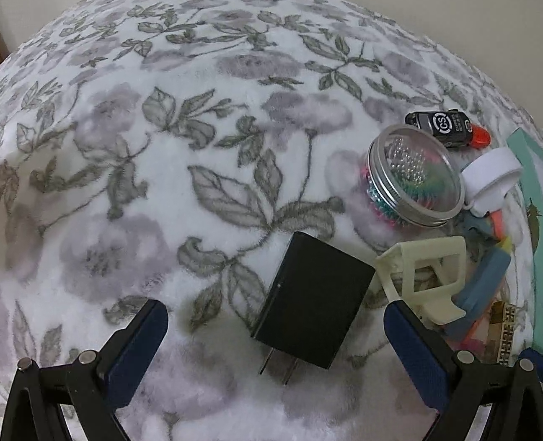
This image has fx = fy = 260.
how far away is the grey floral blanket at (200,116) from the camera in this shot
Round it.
Around 7 inches.
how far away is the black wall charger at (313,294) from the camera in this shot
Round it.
Around 4 inches.
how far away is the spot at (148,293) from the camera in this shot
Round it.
Around 5 inches.
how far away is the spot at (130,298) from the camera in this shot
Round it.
Around 5 inches.
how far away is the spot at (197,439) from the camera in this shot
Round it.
Around 4 inches.
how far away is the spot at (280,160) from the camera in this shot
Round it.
Around 6 inches.
